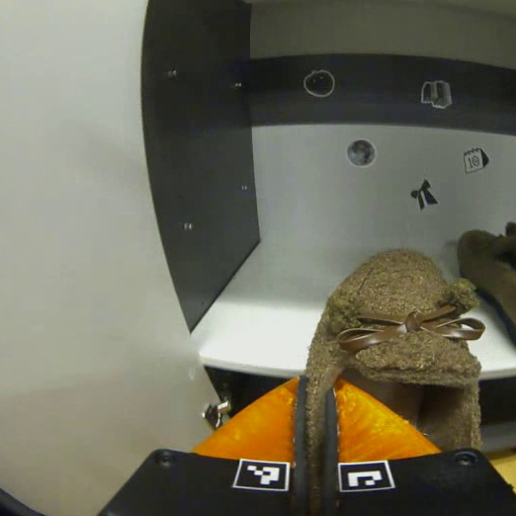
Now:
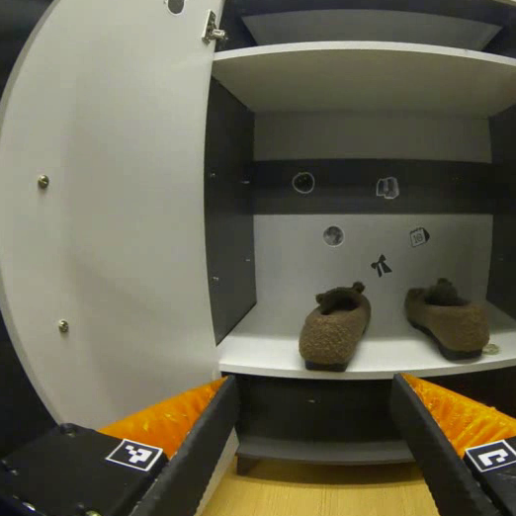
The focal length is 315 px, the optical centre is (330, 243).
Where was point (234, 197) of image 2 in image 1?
[223, 103]
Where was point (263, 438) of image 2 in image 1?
hidden
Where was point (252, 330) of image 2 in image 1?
[251, 292]
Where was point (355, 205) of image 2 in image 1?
[391, 113]
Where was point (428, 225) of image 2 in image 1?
[487, 147]
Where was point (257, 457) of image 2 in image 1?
hidden
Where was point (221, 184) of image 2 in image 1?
[194, 89]
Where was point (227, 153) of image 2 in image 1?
[205, 48]
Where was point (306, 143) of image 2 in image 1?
[322, 35]
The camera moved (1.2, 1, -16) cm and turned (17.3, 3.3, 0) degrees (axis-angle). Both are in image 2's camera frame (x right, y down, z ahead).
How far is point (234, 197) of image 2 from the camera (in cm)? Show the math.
In image 1: (223, 103)
Lens distortion: too large to triangulate
Depth by eye ≈ 52.9 cm
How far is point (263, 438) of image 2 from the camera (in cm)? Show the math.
In image 1: hidden, so can't triangulate
Depth by eye ≈ 54.8 cm
